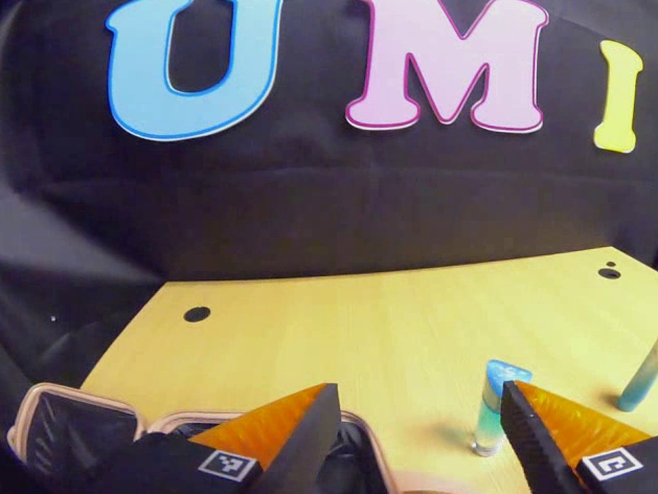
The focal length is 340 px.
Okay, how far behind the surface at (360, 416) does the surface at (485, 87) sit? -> approx. 114 millimetres
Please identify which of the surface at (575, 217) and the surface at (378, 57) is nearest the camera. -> the surface at (378, 57)
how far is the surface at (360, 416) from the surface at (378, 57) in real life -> approx. 565 millimetres
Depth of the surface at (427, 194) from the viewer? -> approx. 585 millimetres
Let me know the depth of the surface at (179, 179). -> approx. 556 millimetres
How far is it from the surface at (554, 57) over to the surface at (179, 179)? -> approx. 732 millimetres
